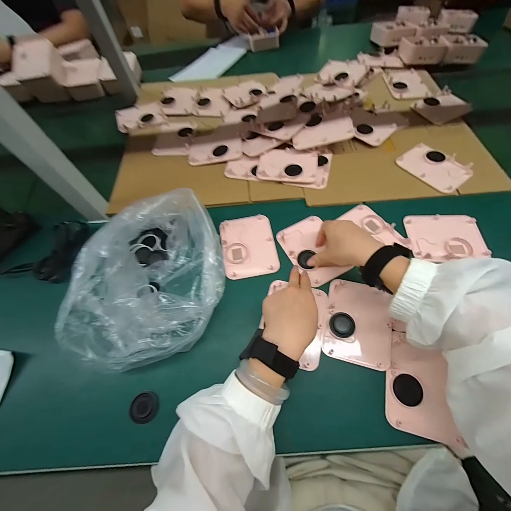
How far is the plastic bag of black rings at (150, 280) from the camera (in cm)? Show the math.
Endpoints: (141, 200), (141, 366)
Real size ≈ 26.2 cm
Apparent size = 366 - 200 = 166 px
Focal length ≈ 240 px
Depth = focal length × real size / apparent size = 240 × 26.2 / 166 = 37.9 cm
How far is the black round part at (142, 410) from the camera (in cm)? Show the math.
Endpoints: (144, 392), (144, 424)
Real size ≈ 4.6 cm
Apparent size = 424 - 392 = 32 px
Depth = focal length × real size / apparent size = 240 × 4.6 / 32 = 34.5 cm
